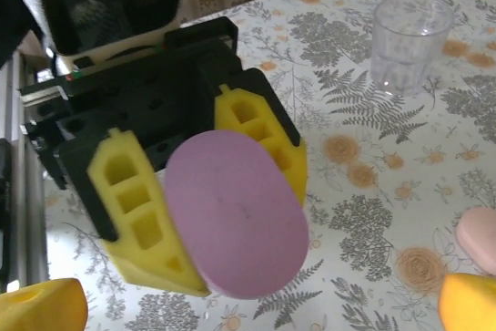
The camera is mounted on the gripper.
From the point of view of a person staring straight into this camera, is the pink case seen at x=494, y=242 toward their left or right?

left

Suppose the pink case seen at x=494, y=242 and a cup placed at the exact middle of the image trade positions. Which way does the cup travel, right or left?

right

